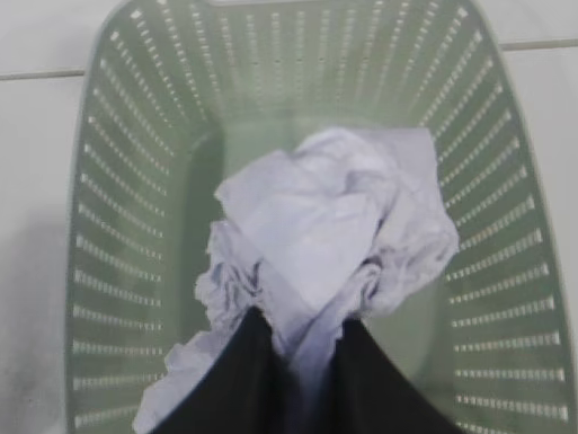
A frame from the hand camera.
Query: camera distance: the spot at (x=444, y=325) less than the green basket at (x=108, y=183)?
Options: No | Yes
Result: No
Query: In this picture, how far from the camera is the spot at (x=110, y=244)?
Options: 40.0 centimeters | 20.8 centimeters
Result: 20.8 centimeters
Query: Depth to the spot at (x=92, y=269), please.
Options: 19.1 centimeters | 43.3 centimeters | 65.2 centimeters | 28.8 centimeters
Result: 19.1 centimeters
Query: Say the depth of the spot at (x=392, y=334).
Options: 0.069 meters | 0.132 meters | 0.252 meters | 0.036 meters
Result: 0.252 meters
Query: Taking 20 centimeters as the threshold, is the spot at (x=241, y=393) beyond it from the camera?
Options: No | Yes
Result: No
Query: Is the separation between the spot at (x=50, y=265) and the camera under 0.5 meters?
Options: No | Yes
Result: Yes
